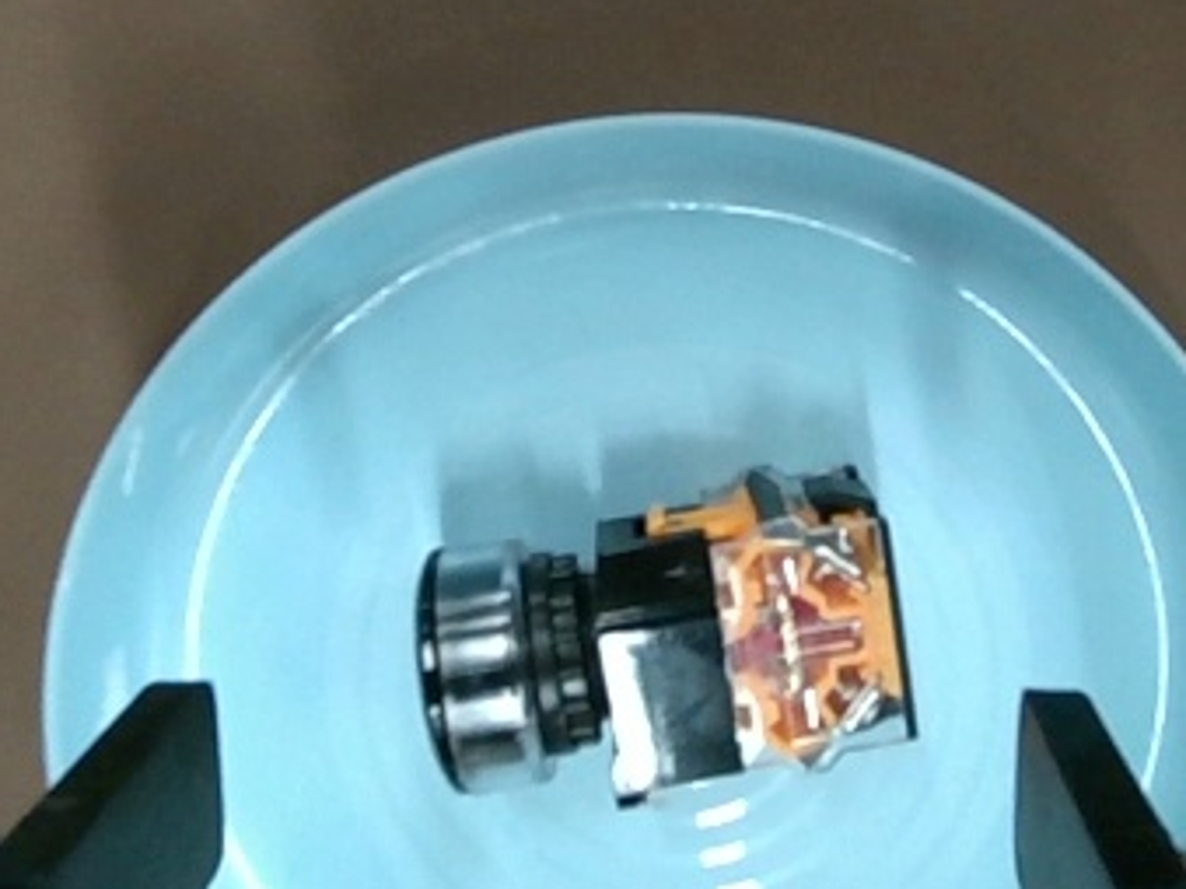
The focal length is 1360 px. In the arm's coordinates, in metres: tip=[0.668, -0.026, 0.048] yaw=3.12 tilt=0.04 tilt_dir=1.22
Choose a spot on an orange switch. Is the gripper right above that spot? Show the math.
Orange switch: pixel (676, 652)
Where the gripper would land: (630, 690)
Offset right in the picture ≈ 0.006 m
Offset up in the picture ≈ 0.005 m
Picture right, in the arm's axes = (cos(yaw), sin(yaw)) = (cos(3.12), sin(3.12)) = (-1.000, 0.022)
Picture up, in the arm's axes = (-sin(yaw), cos(yaw)) = (-0.022, -1.000)
Move = offset right · picture right + offset up · picture up = 0.006 · (-1.000, 0.022) + 0.005 · (-0.022, -1.000) = (-0.006, -0.005) m
Goal = tip + move = (0.668, -0.026) + (-0.006, -0.005) = (0.662, -0.031) m
Distance to move = √((-0.006)² + (-0.005)²) = 0.008 m
Lined up (within 0.02 m)? 0.008 < 0.02, so yes
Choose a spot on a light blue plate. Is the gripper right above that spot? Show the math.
Light blue plate: pixel (344, 414)
Where the gripper would land: (630, 690)
Offset right in the picture ≈ -0.044 m
Offset up in the picture ≈ 0.034 m
Picture right, in the arm's axes = (cos(yaw), sin(yaw)) = (cos(3.12), sin(3.12)) = (-1.000, 0.022)
Picture up, in the arm's axes = (-sin(yaw), cos(yaw)) = (-0.022, -1.000)
Move = offset right · picture right + offset up · picture up = -0.044 · (-1.000, 0.022) + 0.034 · (-0.022, -1.000) = (0.043, -0.035) m
Goal = tip + move = (0.668, -0.026) + (0.043, -0.035) = (0.711, -0.061) m
Distance to move = √(0.043² + (-0.035)²) = 0.055 m
Lined up (within 0.02 m)? 0.055 ≥ 0.02, so no
